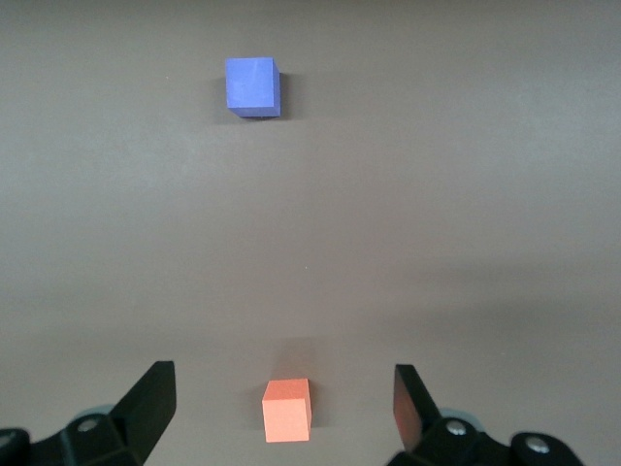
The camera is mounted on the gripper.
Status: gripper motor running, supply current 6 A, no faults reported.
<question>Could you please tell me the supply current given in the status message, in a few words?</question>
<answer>6 A</answer>
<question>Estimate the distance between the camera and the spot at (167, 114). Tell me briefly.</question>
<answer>The depth is 53.4 centimeters.</answer>
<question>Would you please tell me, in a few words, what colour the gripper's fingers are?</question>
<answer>Mostly black</answer>
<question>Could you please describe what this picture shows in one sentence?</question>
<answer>A blue block and an orange block rest on a plain greyish surface, with the orange one lying between the two black fingers of a gripper.</answer>
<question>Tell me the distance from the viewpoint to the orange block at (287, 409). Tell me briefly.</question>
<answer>The depth is 51.6 centimeters.</answer>
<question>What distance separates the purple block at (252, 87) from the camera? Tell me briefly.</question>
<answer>That's 46.6 centimeters.</answer>
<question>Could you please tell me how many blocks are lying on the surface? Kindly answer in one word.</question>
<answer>Two</answer>
